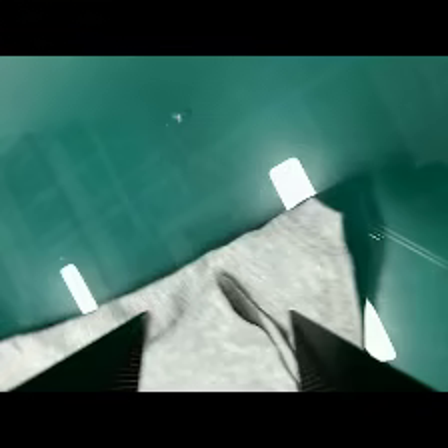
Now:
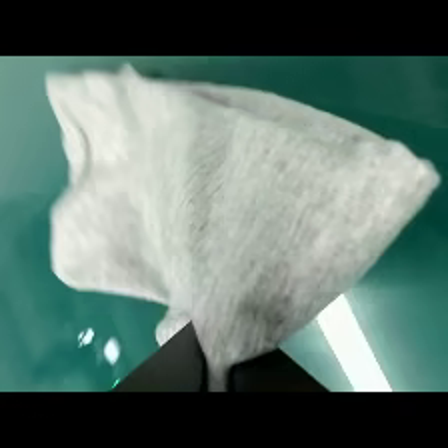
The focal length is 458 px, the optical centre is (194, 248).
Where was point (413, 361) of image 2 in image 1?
out of view
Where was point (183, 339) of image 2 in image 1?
on the gripper
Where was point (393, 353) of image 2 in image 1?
out of view
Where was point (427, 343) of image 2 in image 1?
out of view
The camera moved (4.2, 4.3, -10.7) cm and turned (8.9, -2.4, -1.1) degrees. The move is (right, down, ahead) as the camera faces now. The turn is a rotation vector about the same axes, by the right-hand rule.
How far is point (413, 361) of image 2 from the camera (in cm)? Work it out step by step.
Match in image 1: out of view, so can't triangulate
Estimated depth ≈ 25.4 cm
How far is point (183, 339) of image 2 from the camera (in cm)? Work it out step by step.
Match in image 1: it moves with the camera, so can't triangulate
Estimated depth ≈ 13.5 cm
